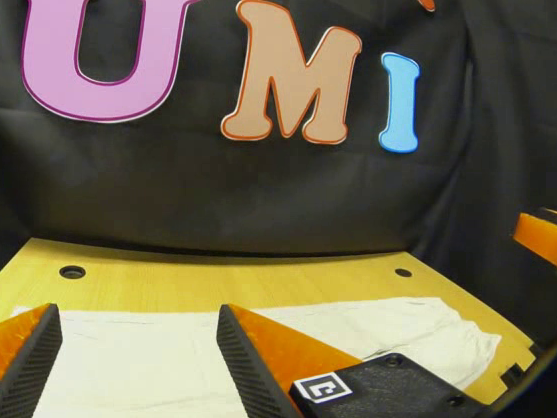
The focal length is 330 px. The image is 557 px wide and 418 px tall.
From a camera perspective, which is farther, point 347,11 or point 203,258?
point 203,258

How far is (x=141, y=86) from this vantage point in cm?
50.6

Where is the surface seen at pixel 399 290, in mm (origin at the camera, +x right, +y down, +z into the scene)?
(358, 255, 830)

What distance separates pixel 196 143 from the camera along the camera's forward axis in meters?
0.60

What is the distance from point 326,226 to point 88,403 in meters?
0.69

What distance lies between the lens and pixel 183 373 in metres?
0.40

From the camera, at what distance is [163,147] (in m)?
0.58

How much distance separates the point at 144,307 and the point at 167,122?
405 millimetres

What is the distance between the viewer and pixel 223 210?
70.4cm

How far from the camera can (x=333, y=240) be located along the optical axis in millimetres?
878

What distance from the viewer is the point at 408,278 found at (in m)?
0.92

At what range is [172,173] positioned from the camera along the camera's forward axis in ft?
2.02

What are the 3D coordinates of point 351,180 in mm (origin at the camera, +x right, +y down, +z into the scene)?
(191, -75, 809)

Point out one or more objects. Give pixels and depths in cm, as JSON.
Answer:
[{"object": "yellow wooden table", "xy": [207, 283], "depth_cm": 67.7}, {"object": "pale cream cloth trousers", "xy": [147, 394], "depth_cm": 33.4}]

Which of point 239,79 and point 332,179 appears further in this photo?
point 332,179

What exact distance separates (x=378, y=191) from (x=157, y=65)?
664 mm

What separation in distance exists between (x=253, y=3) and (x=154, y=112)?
1.074ft

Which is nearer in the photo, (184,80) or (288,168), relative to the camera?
(184,80)
